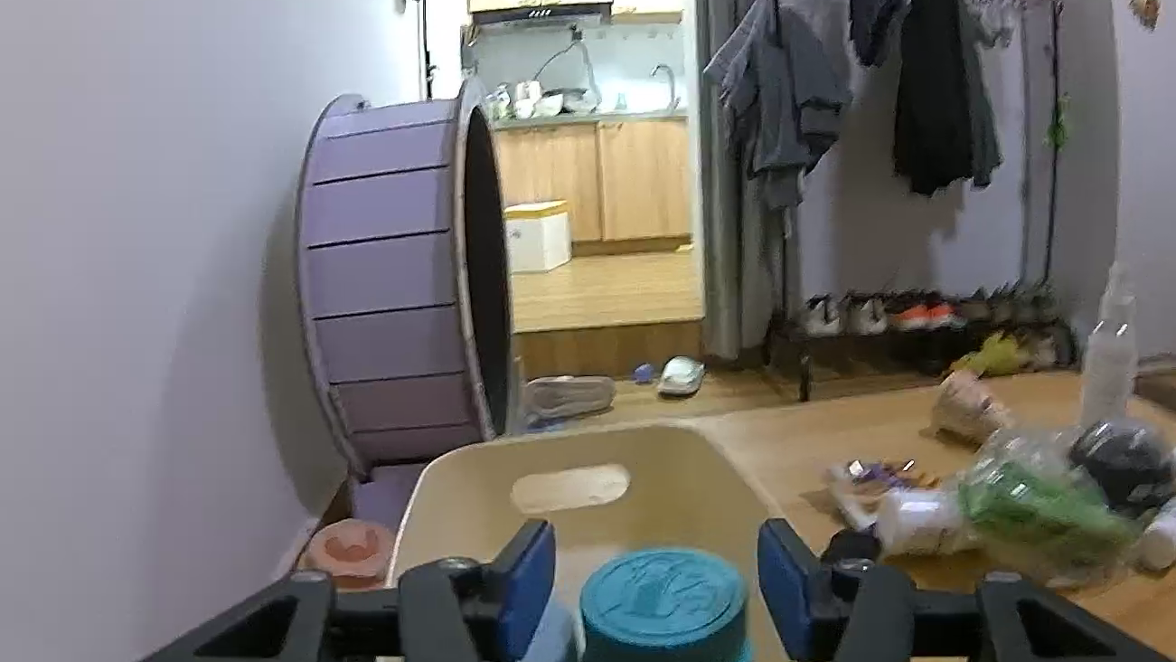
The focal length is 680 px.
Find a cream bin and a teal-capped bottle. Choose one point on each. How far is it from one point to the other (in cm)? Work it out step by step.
Cream bin: at (567, 444), depth ≈ 32.9 cm
Teal-capped bottle: at (663, 598), depth ≈ 16.7 cm
Gap in the image plane ≈ 5.2 cm
Depth gap = 32.9 − 16.7 = 16.2 cm
Total distance = √(gap in the image plane² + depth gap²) = √(5.2² + 16.2²) = 17.0 cm
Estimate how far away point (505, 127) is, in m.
3.413
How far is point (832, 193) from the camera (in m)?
2.121
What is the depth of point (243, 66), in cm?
92.0
